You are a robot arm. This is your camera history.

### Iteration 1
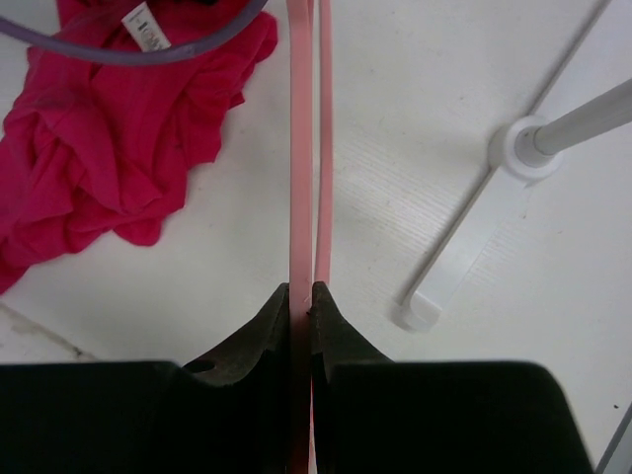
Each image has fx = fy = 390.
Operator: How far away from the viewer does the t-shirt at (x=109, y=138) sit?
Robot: 28.0 cm.
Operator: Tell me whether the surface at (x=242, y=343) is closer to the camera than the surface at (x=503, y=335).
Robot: Yep.
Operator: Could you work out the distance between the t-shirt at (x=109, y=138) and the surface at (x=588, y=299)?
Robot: 43.1 cm.
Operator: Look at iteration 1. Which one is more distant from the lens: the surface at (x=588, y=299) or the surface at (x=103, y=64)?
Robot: The surface at (x=588, y=299).

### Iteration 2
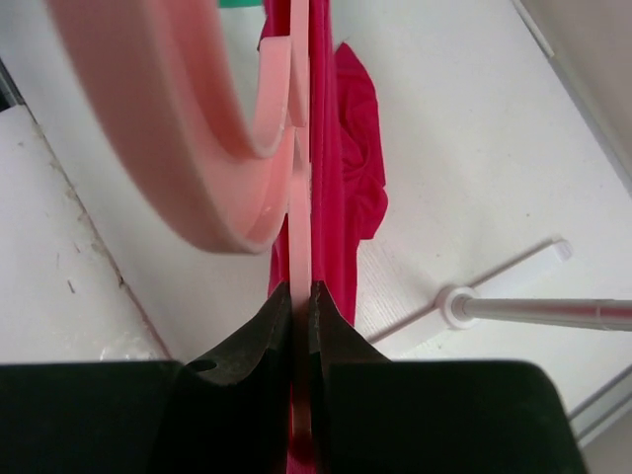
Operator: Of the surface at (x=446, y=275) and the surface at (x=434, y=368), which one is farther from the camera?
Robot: The surface at (x=446, y=275).
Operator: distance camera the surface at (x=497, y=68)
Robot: 58.8 cm.
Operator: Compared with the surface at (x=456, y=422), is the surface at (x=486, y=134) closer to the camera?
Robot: Nope.

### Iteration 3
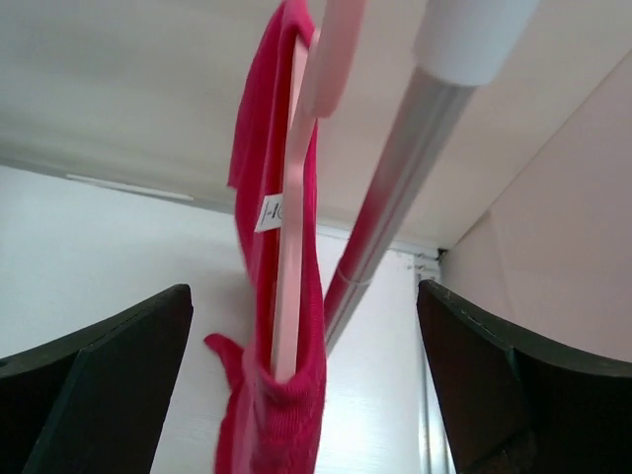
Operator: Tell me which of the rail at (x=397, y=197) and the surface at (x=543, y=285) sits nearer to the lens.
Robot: The rail at (x=397, y=197).
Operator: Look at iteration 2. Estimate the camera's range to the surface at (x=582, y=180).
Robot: 58.4 cm.
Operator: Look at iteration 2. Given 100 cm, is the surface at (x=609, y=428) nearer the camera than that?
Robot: Yep.
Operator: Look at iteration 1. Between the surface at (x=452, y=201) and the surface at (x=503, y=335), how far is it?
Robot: 13.1 cm.
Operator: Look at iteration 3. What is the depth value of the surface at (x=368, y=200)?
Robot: 15.6 cm.
